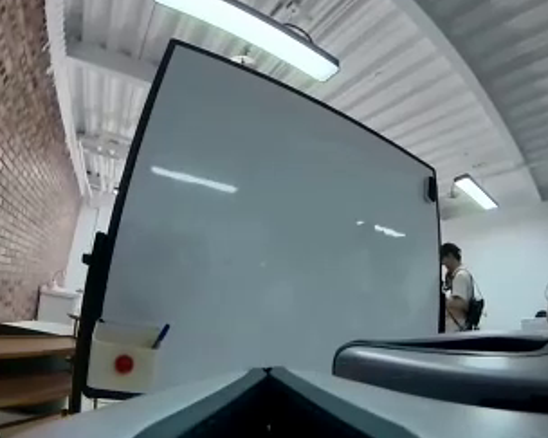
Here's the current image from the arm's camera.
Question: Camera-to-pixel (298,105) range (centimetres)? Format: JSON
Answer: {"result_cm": 83.7}

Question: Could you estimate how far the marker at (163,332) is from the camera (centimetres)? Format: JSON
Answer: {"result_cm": 40.6}

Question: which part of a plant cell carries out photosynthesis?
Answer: the chloroplasts carry out photosynthesis.

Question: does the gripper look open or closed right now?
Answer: it looks closed, with the two dark parts meeting in the middle at the bottom.

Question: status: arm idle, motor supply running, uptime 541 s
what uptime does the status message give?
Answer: the uptime is 541 s.

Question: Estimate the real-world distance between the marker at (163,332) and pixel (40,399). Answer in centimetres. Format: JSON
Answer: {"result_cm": 128.4}

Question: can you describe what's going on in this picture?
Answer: a big blank whiteboard with a dark frame fills most of the view, with a pale holder marked with a red dot near its lower left corner. there's a brick wall on the left, a person standing partly behind the board on the right, and bright lights on a white ribbed ceiling. dark gripper parts show at the bottom edge.

